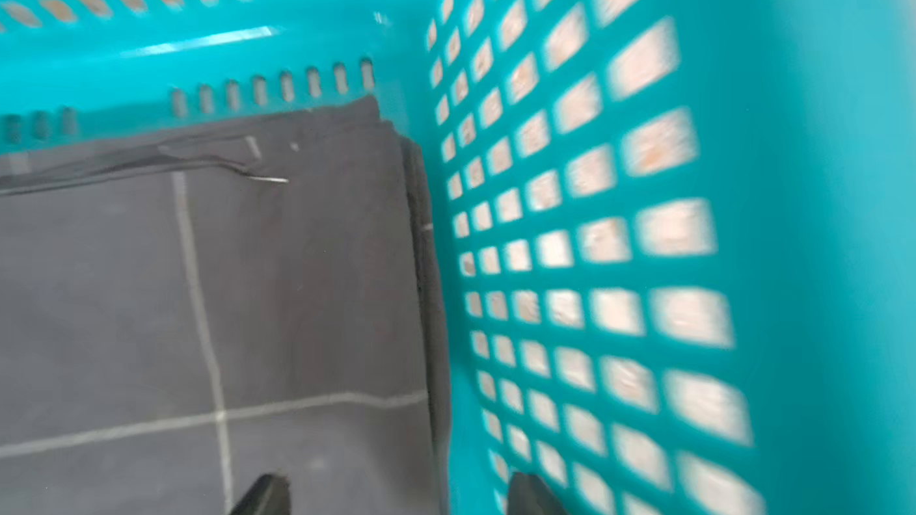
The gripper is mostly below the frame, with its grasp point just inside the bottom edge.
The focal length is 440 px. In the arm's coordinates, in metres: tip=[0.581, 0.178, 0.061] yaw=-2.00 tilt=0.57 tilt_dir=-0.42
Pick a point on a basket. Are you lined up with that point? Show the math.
Basket: at (629, 40)
Going straight down, the gripper lands at: (413, 460)
Offset right in the image ≈ 0.034 m
Offset up in the image ≈ 0.078 m
Image right, in the arm's axes = (cos(yaw), sin(yaw)) = (cos(-2.00), sin(-2.00)) = (-0.416, -0.909)
Image up, in the arm's axes = (-sin(yaw), cos(yaw)) = (0.909, -0.416)
Move = offset right * image right + offset up * image up = 0.034 * (-0.416, -0.909) + 0.078 * (0.909, -0.416) = (0.057, -0.063) m
New position = tip + move = (0.581, 0.178) + (0.057, -0.063) = (0.638, 0.115) m
Length of the move = sqrt(0.057^2 + (-0.063)^2) = 0.085 m
Lined up (within 0.02 m)? 0.085 >= 0.02, so no
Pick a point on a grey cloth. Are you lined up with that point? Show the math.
Grey cloth: at (21, 458)
Going straight down, the gripper lands at: (413, 460)
Offset right in the image ≈ -0.107 m
Offset up in the image ≈ 0.001 m
Image right, in the arm's axes = (cos(yaw), sin(yaw)) = (cos(-2.00), sin(-2.00)) = (-0.416, -0.909)
Image up, in the arm's axes = (-sin(yaw), cos(yaw)) = (0.909, -0.416)
Move = offset right * image right + offset up * image up = -0.107 * (-0.416, -0.909) + 0.001 * (0.909, -0.416) = (0.045, 0.097) m
New position = tip + move = (0.581, 0.178) + (0.045, 0.097) = (0.626, 0.275) m
Length of the move = sqrt(0.045^2 + 0.097^2) = 0.107 m
Lined up (within 0.02 m)? 0.107 >= 0.02, so no
